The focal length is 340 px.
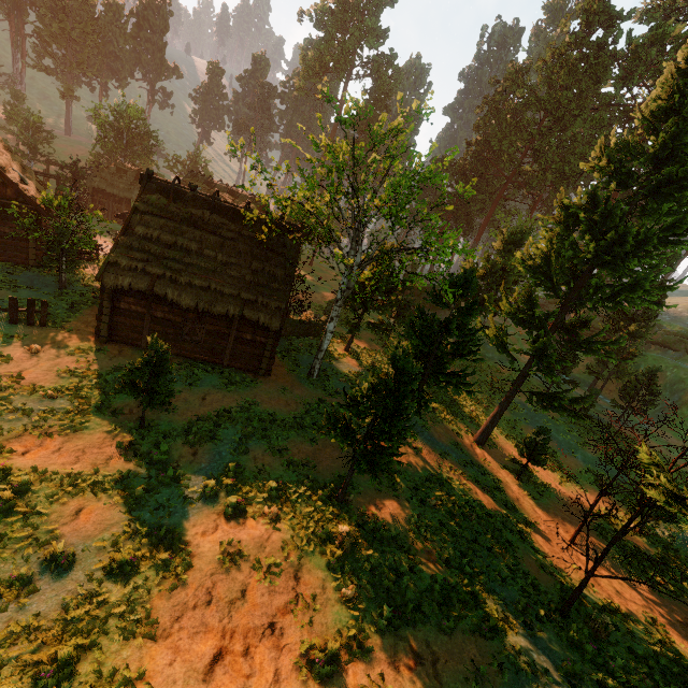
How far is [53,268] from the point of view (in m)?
20.1

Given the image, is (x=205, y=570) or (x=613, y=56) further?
(x=613, y=56)

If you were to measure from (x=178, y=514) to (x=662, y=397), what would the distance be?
159 feet

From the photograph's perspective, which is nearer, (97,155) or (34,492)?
(34,492)

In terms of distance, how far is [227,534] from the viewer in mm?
9719

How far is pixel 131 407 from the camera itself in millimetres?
13297

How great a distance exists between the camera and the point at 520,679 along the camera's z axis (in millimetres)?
8328

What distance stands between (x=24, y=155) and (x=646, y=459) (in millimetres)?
61205

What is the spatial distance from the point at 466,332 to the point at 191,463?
12.1 meters

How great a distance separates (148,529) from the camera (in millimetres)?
9062

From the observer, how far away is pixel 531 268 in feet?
60.1

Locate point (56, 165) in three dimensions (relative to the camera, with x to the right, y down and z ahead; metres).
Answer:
(-35.32, -21.98, 42.25)

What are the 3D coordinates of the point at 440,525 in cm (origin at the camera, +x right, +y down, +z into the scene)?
(363, 684, 1299)

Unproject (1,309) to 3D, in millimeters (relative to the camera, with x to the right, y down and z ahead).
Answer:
(-15210, -1552, 15281)

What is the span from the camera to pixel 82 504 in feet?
29.8

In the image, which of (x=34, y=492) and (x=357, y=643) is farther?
(x=34, y=492)

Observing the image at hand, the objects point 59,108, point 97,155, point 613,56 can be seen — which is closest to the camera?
point 613,56

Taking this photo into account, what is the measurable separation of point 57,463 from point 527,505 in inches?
791

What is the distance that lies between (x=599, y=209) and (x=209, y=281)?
18.9m

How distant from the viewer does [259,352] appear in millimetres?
18406

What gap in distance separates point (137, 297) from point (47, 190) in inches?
1626

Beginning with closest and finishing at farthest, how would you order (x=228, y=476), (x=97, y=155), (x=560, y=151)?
(x=228, y=476), (x=560, y=151), (x=97, y=155)

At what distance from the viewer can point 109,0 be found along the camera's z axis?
60656 mm
